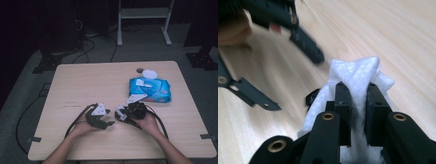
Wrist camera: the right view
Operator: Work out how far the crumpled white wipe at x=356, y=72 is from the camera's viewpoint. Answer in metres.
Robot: 0.083 metres
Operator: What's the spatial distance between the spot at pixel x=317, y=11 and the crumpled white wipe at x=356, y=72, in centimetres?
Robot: 20.2 centimetres
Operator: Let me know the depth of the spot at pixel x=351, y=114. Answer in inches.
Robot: 2.9 inches
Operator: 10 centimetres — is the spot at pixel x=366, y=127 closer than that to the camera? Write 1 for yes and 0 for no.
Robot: 1
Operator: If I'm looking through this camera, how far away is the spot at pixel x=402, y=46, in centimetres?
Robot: 19.3 centimetres
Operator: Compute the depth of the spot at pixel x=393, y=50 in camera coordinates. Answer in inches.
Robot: 7.5 inches
